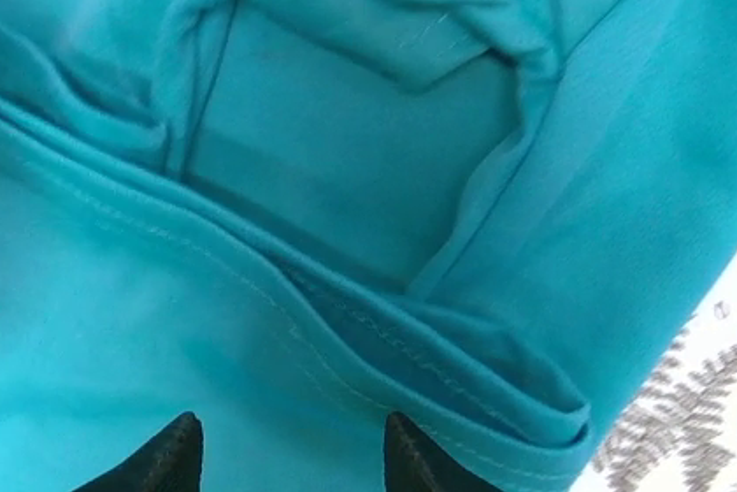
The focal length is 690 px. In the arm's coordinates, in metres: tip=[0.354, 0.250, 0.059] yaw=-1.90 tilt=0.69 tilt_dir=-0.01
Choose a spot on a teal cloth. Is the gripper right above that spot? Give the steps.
Teal cloth: at (290, 173)
Spot straight below the gripper: (318, 392)
Error right in the image ≈ -0.011 m
Error up in the image ≈ 0.053 m
Image right, in the arm's axes = (cos(yaw), sin(yaw)) = (cos(-1.90), sin(-1.90)) = (-0.323, -0.946)
Image up, in the arm's axes = (-sin(yaw), cos(yaw)) = (0.946, -0.323)
Move = error right · image right + error up · image up = -0.011 · (-0.323, -0.946) + 0.053 · (0.946, -0.323) = (0.054, -0.007) m
New position = tip + move = (0.354, 0.250) + (0.054, -0.007) = (0.408, 0.243) m
Distance to move = √(0.054² + (-0.007)²) = 0.054 m
Lined up (within 0.02 m)? 0.054 ≥ 0.02, so no
